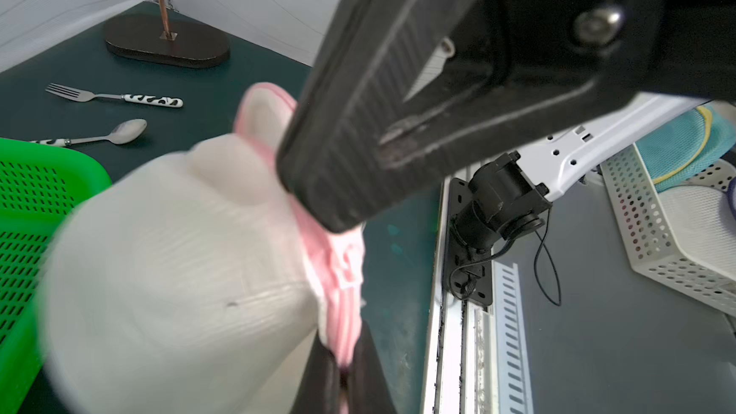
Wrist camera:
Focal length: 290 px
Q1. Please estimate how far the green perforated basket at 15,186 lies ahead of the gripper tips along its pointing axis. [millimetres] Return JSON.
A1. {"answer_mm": 193}

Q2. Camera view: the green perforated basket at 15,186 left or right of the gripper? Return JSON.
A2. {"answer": "left"}

